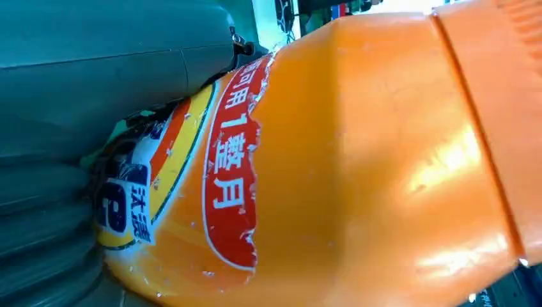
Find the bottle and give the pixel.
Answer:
(358,166)

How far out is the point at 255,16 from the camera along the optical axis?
2.332 feet
